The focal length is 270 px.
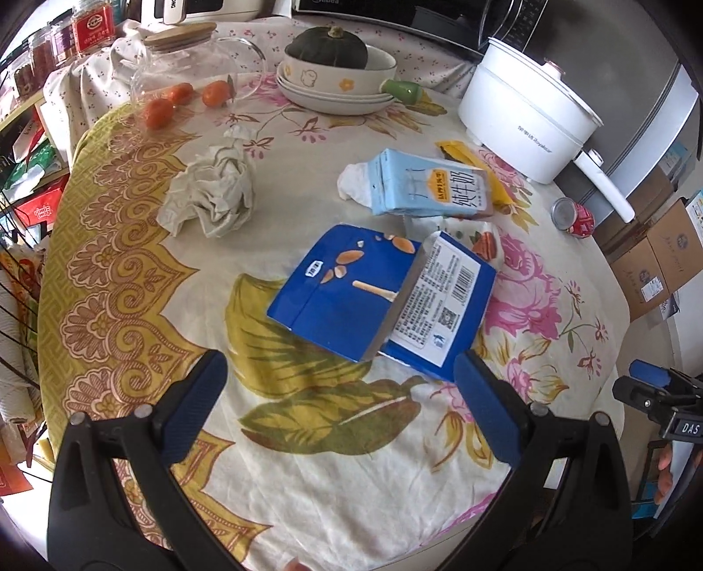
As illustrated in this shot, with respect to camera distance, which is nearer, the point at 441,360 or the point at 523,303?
the point at 441,360

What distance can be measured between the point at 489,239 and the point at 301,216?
0.17 meters

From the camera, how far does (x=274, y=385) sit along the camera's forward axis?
0.15 metres

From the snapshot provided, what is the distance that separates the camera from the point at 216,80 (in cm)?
26.0

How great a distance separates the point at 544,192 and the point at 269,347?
47.2 cm

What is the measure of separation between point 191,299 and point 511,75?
1.487 ft

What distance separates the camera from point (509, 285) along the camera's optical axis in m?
0.22

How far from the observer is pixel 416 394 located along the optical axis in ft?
0.54

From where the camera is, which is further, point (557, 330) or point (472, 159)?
point (472, 159)

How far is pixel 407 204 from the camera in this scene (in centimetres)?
18.8

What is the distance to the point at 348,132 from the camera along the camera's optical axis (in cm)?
28.9

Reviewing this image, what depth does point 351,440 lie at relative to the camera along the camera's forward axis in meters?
0.14

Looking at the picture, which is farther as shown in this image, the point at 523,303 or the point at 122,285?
the point at 523,303

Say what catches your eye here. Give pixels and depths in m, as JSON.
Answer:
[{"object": "table", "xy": [132, 228], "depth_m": 0.175}]

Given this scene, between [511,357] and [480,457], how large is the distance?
0.09 m

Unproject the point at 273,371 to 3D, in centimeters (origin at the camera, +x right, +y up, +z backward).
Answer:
(-4.1, -5.9, -15.6)

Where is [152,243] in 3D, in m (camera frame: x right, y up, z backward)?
(-0.149, 0.026, -0.177)

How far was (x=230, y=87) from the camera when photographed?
0.26m
